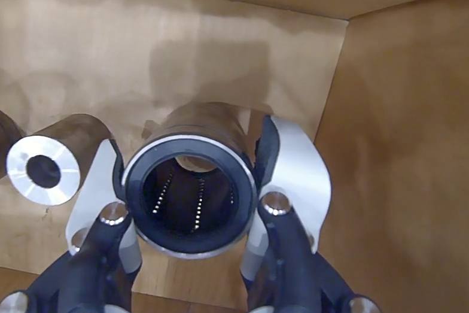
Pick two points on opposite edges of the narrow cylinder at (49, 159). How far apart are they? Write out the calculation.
Real size ~ 5.4 cm
Opposite edges: (26, 198), (78, 114)
Size in pixels = sqrt((78 - 26)**2 + (198 - 114)**2) = 99 px
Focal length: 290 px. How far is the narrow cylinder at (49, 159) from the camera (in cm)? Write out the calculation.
Depth = focal length * real size / size in pixels = 290 * 5.4 / 99 = 15.8 cm
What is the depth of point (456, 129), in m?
0.078
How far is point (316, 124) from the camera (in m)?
0.175
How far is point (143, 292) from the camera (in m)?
0.219
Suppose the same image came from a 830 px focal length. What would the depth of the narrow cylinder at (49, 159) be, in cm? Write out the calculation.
Depth = focal length * real size / size in pixels = 830 * 5.4 / 99 = 45.3 cm
